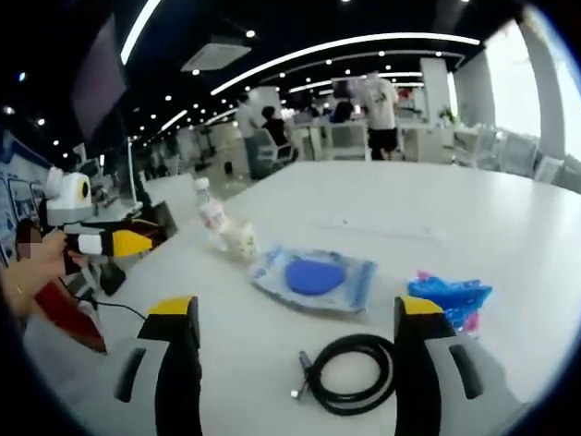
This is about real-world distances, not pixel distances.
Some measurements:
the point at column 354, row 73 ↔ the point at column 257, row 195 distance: 575 cm
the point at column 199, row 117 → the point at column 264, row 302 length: 575 cm
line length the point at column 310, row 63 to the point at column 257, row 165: 332 cm
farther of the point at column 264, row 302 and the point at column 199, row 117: the point at column 199, row 117
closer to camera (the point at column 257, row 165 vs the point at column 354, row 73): the point at column 257, row 165
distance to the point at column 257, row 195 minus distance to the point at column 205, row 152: -421 cm
